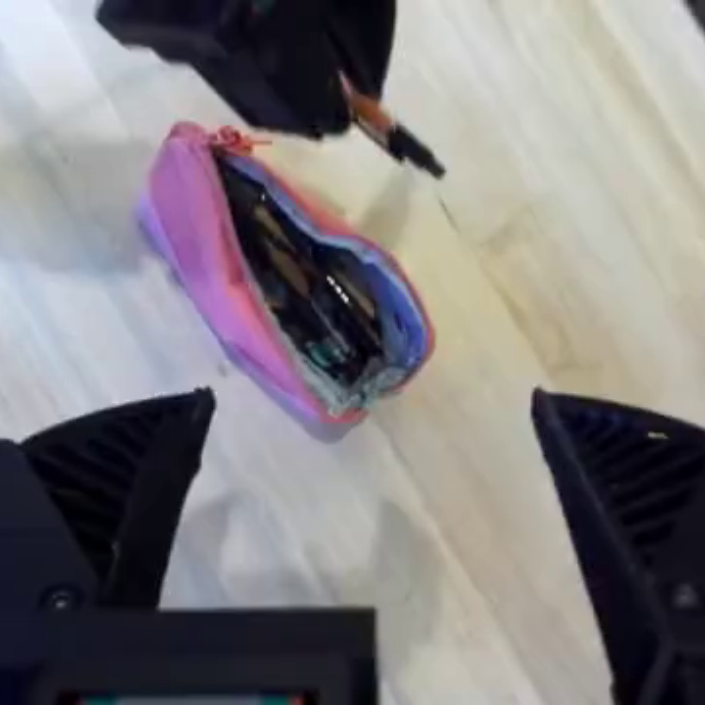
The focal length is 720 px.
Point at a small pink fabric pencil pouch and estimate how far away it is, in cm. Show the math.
Location: (304, 296)
Endpoints: (156, 160), (397, 387)
Span in pixels = sqrt((397 - 156)**2 + (387 - 160)**2) = 331 px
Actual span ~ 21.8 cm
Distance from the camera = focal length * actual span / span in pixels = 720 * 21.8 / 331 = 47.4 cm
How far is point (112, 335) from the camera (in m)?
0.484
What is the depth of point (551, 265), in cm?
57.3
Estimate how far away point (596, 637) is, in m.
0.523
